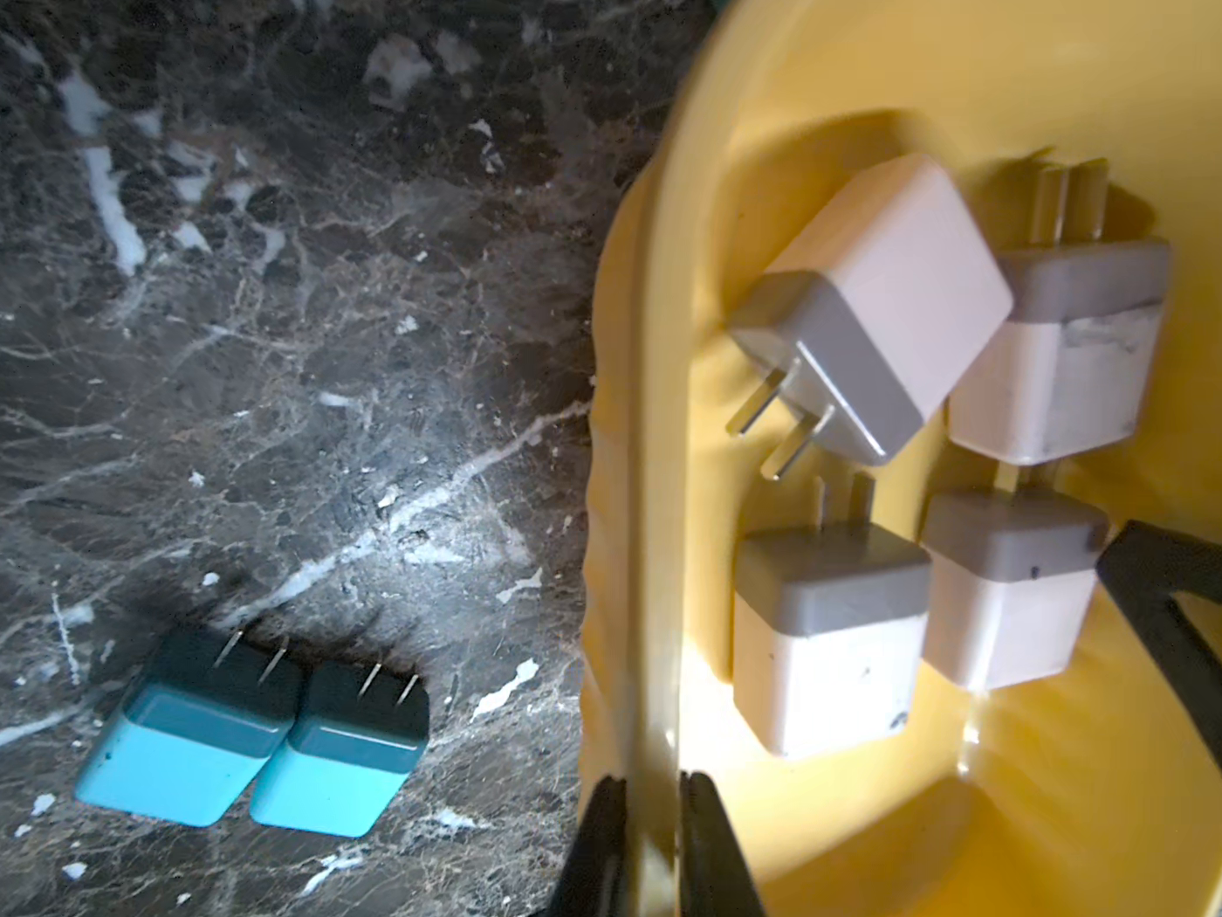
I'm wondering whether the light blue plug seen at [350, 753] is less wide than 8 centimeters.
A) Yes
B) No

A

How far does the yellow tray seen at [1002, 855] lie from the point of view of this shot?
A) 54.0 centimeters
B) 18.6 centimeters
C) 31.7 centimeters

B

So how far is the light blue plug seen at [350, 753] from the yellow tray seen at [1002, 855]?
A) 20.8 centimeters
B) 42.7 centimeters

A

What's the distance to the light blue plug seen at [350, 753] from the camera position?
A) 13.0 centimeters
B) 18.4 centimeters

B

